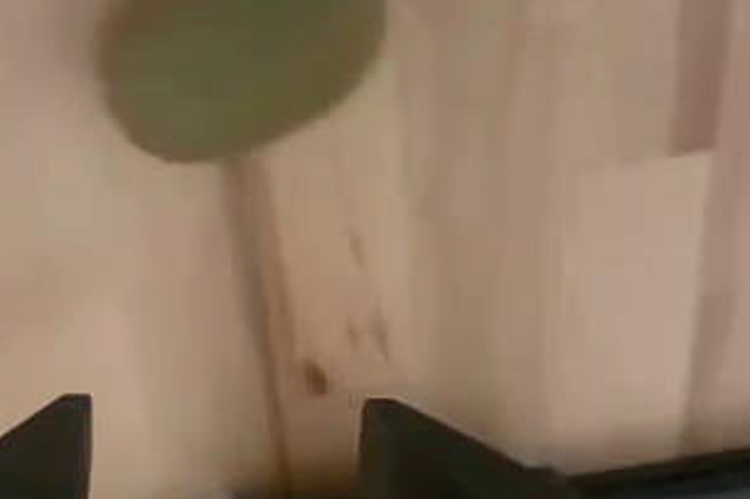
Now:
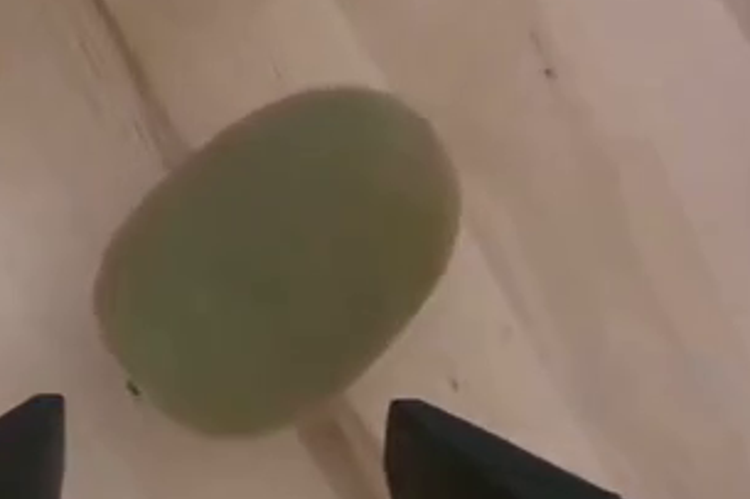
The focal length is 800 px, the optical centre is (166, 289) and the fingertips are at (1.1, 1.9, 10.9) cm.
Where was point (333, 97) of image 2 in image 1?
out of view
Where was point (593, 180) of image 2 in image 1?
[507, 46]
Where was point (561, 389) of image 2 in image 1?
[407, 191]
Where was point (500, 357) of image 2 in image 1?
[375, 155]
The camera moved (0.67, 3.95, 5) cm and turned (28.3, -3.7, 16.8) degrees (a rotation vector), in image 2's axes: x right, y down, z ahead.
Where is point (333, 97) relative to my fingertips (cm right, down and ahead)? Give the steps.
Same point in image 1: out of view, so can't triangulate
Depth by eye ≈ 16.3 cm
Right of the camera = (x - centre x) × depth / focal length = (333 - 166) × 16.3 / 800 = 3.4 cm
Down from the camera = (y - centre y) × depth / focal length = (97 - 289) × 16.3 / 800 = -3.9 cm
Offset = (right, down, depth) - fingertips = (3.4, -3.9, 16.3) - (1.1, 1.9, 10.9) = (2.3, -5.8, 5.4) cm
Would the fingertips close on that exact spot? no
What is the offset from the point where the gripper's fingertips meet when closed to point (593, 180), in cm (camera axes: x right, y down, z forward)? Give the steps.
Same point in image 1: (507, 46)
Lens distortion: small
With the camera's turn undone = (507, 46) rotated by (-28.3, 3.7, -16.8) degrees = (524, 350)
Shift in y = 350 - 180 = 170 px
Pixels from centre = 350 - 289 = 61 px
Depth = (focal length × move down - pixels from centre × move ahead) / shift = (800 × 3.95 - 61 × 5) / 170 = (3160 - 305) / 170 = 2855 / 170 = 16.8 cm
Right of the camera = (x - centre x) × depth / focal length = (593 - 166) × 16.8 / 800 = 9.0 cm
Down from the camera = (y - centre y) × depth / focal length = (180 - 289) × 16.8 / 800 = -2.3 cm
Offset = (right, down, depth) - fingertips = (9.0, -2.3, 16.8) - (1.1, 1.9, 10.9) = (7.9, -4.2, 5.9) cm
Would the fingertips close on that exact spot? no
